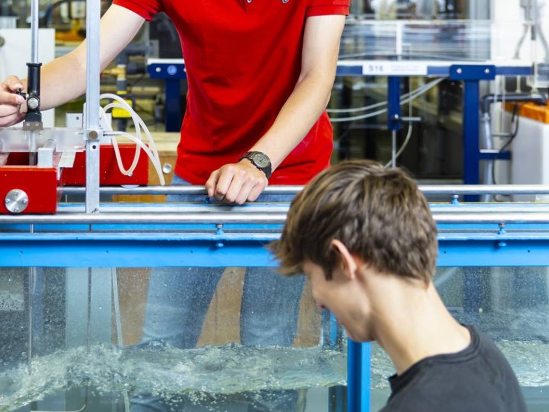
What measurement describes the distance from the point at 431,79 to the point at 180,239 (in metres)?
3.60

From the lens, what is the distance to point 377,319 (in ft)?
3.62

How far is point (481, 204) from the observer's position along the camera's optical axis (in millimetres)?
1673

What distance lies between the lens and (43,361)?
60.7 inches

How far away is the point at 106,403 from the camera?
5.17ft

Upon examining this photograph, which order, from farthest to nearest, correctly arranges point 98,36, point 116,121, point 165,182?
point 116,121 > point 165,182 > point 98,36

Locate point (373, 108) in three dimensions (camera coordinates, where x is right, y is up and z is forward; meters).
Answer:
(0.41, 0.41, 4.94)

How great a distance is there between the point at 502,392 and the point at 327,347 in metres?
0.55

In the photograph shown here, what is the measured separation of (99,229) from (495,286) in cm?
53

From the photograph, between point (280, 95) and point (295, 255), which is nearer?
point (295, 255)

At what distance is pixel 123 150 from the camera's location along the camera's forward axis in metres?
1.76

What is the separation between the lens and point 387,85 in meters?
4.70

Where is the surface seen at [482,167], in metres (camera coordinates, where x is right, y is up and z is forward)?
(0.79, 0.15, 4.55)

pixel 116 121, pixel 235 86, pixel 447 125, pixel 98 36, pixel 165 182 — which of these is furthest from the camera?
pixel 447 125

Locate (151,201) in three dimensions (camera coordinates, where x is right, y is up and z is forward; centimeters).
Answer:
(-20, 1, 192)

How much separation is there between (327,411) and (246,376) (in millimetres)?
124

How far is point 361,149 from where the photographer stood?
5.04m

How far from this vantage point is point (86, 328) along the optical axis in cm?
154

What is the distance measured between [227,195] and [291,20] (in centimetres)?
49

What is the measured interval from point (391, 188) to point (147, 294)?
0.53 m

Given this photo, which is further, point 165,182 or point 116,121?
point 116,121

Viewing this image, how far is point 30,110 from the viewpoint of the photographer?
1466 millimetres
